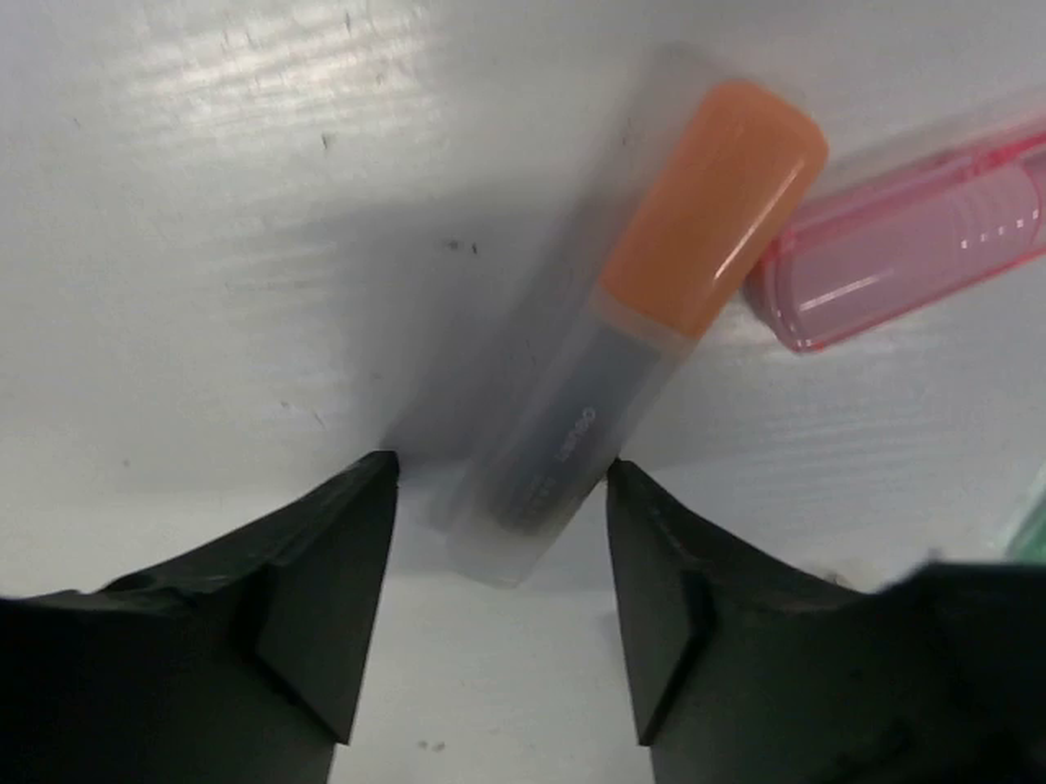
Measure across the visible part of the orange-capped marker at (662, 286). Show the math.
True size ≈ 12.5 cm
Endpoints: (475, 574), (783, 102)
Size in pixels = √((783 - 475)² + (574 - 102)²) = 564 px
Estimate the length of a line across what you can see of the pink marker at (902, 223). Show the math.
True size ≈ 2.6 cm
Endpoints: (882, 176), (935, 299)
Size in pixels = √((935 - 882)² + (299 - 176)²) = 134 px
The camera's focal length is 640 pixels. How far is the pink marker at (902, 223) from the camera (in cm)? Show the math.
Depth = focal length × true size / size in pixels = 640 × 2.6 / 134 = 12.4 cm
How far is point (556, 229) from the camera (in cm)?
12.6
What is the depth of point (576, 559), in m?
0.17
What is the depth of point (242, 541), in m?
0.09
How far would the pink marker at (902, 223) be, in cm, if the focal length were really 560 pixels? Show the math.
Depth = focal length × true size / size in pixels = 560 × 2.6 / 134 = 10.9 cm
